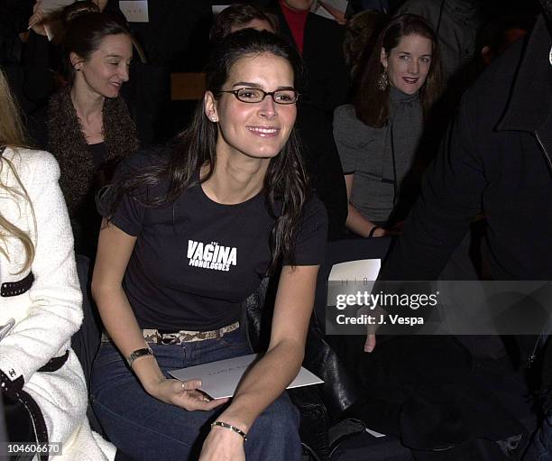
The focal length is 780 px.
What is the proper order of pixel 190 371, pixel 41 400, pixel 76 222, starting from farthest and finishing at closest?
pixel 76 222
pixel 190 371
pixel 41 400

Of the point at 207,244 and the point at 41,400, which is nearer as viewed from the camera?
the point at 41,400

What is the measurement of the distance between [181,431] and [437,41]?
2454 mm

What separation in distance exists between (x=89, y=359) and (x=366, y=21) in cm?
294

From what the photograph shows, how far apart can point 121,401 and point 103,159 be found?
1640mm

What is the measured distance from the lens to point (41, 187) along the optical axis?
1809mm

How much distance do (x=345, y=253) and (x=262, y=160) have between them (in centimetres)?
53

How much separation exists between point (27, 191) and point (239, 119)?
0.55 metres

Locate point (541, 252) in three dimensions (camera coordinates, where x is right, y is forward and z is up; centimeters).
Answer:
(61, 178, -5)

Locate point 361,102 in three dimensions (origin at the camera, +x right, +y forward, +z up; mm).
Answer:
(388, 3561, 583)

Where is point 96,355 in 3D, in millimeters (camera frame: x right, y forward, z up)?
(-492, 2146, -344)

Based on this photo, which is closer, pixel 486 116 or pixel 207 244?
pixel 486 116

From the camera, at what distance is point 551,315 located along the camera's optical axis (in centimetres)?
183

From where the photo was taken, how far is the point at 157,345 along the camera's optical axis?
6.97 ft

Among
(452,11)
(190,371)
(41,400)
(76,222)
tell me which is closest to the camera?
(41,400)

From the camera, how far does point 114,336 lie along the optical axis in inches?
79.4

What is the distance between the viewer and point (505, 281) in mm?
1948

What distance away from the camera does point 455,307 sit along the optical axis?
2.53m

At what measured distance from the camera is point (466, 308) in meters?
2.52

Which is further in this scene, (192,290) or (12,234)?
(192,290)

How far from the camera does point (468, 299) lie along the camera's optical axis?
8.26 feet

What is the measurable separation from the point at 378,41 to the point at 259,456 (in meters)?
2.37

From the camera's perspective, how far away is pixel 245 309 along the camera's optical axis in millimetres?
2287
